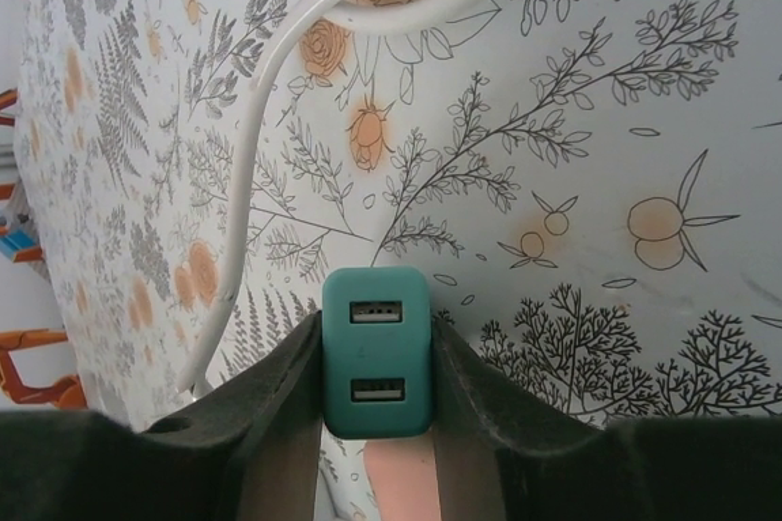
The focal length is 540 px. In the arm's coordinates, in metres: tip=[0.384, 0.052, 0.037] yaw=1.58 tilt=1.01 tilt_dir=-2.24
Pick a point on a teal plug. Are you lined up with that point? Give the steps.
Teal plug: pixel (377, 350)
Going straight down, the gripper lands at: (437, 309)
Offset right in the picture ≈ 0.019 m, after correcting for the viewing angle (in raw pixels, the point is left of the landing spot)
Offset up in the picture ≈ 0.007 m, after correcting for the viewing angle (in raw pixels, the point is below the landing spot)
Picture right, in the arm's axes = (cos(yaw), sin(yaw)) = (cos(1.58), sin(1.58)) = (-0.009, 1.000)
Picture up, in the arm's axes = (-sin(yaw), cos(yaw)) = (-1.000, -0.009)
Move = offset right × picture right + offset up × picture up = 0.019 × (-0.009, 1.000) + 0.007 × (-1.000, -0.009) = (-0.007, 0.019) m
Goal = tip + move = (0.384, 0.052) + (-0.007, 0.019) = (0.377, 0.071) m
Length of the move = √((-0.007)² + 0.019²) = 0.02025 m
Lined up (within 0.02 m)? 0.02025 ≥ 0.02, so no
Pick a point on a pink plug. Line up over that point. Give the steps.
Pink plug: pixel (395, 494)
Going straight down, the gripper lands at: (437, 309)
Offset right in the picture ≈ 0.012 m, after correcting for the viewing angle (in raw pixels, the point is left of the landing spot)
Offset up in the picture ≈ -0.047 m
Picture right, in the arm's axes = (cos(yaw), sin(yaw)) = (cos(1.58), sin(1.58)) = (-0.009, 1.000)
Picture up, in the arm's axes = (-sin(yaw), cos(yaw)) = (-1.000, -0.009)
Move = offset right × picture right + offset up × picture up = 0.012 × (-0.009, 1.000) + (-0.047) × (-1.000, -0.009) = (0.047, 0.012) m
Goal = tip + move = (0.384, 0.052) + (0.047, 0.012) = (0.431, 0.064) m
Length of the move = √(0.047² + 0.012²) = 0.049 m
Already lined up (within 0.02 m)? 0.049 ≥ 0.02, so no
